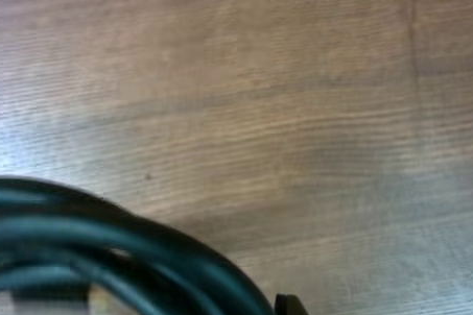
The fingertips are 0.080 meters off the tabletop.
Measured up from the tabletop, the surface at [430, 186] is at 0.000 meters.
